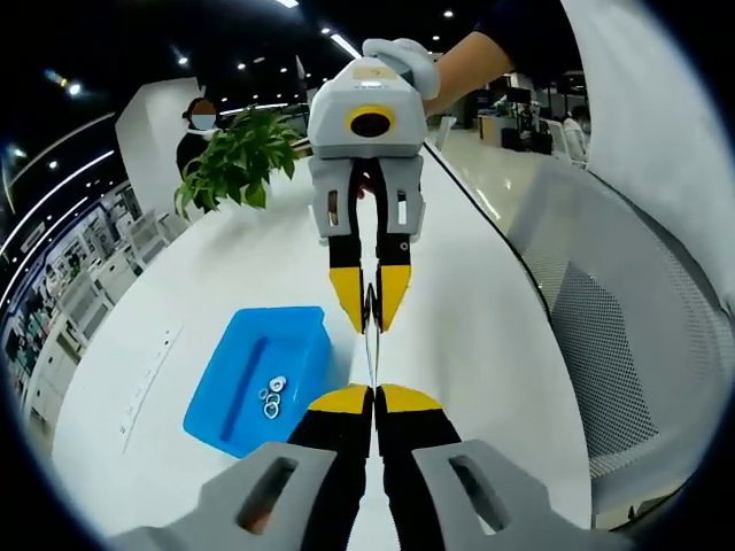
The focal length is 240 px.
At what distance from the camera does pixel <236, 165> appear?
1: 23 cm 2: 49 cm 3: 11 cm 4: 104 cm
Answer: 2
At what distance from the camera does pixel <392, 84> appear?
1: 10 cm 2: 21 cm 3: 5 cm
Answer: 1
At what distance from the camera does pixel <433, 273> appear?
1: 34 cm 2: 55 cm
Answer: 1
